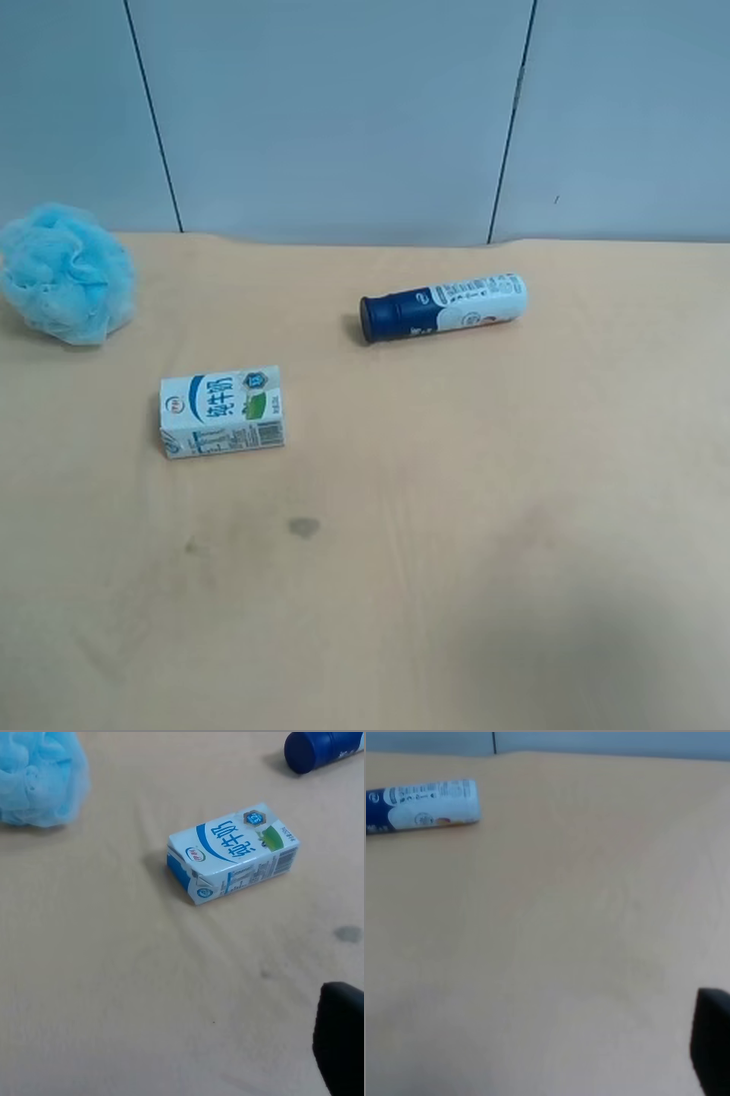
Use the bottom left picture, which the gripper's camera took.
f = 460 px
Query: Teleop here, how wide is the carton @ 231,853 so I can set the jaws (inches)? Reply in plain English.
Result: The carton @ 231,853 is roughly 2.8 in across.
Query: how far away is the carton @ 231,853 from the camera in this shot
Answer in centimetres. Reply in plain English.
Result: Relative to the camera, the carton @ 231,853 sits at a depth of 43.0 cm.
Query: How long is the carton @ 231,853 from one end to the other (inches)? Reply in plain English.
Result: Measured along its longest side, the carton @ 231,853 is about 4.5 in.
